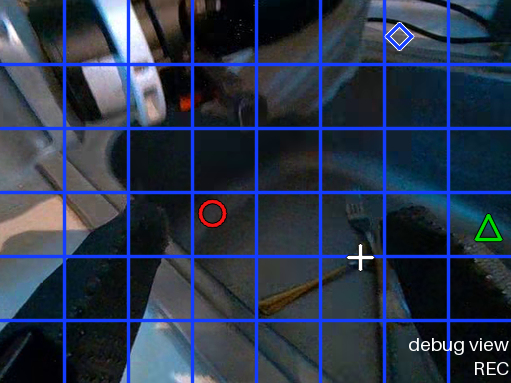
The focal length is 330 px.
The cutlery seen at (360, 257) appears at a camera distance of 38.8 cm.
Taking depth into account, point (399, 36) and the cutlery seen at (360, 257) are 28.8 cm apart.
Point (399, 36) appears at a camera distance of 42.5 cm.
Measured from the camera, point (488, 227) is 37.9 cm away.
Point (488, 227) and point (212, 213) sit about 32.9 cm from each other.
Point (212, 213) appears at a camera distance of 43.2 cm.
